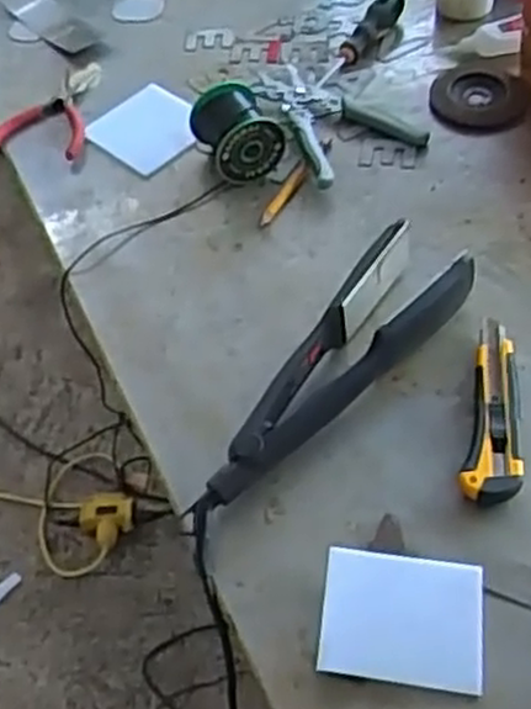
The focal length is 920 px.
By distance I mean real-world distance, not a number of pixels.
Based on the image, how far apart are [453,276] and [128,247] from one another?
0.991 feet

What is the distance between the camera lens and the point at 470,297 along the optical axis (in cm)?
76.0

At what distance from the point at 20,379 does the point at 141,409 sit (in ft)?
3.532

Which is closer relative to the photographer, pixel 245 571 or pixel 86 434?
pixel 245 571

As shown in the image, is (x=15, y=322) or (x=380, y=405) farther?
(x=15, y=322)

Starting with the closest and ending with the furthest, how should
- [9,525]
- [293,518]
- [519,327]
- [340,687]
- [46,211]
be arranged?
1. [340,687]
2. [293,518]
3. [519,327]
4. [46,211]
5. [9,525]

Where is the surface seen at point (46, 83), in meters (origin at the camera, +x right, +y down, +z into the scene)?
(-0.240, -0.296, 0.992)

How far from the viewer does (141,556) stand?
4.869 feet

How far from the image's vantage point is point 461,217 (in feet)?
2.693

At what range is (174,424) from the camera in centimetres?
70.8

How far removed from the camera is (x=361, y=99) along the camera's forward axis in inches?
37.08

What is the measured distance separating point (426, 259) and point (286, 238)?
0.129m

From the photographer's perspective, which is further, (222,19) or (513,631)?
(222,19)

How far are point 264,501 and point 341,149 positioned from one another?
39.5cm

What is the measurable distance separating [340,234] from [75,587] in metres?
0.883

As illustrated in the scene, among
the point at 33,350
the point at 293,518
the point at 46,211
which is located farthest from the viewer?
the point at 33,350

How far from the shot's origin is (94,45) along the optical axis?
3.411 feet

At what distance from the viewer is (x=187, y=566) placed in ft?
4.802

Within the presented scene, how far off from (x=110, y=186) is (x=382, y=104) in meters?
0.293

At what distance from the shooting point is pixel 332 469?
682mm

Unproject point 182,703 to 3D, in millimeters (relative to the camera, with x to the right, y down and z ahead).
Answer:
(-117, 497, 1342)

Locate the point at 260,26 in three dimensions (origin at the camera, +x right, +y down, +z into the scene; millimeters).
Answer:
(-6, -377, 1034)

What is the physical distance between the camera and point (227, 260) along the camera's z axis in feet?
2.710
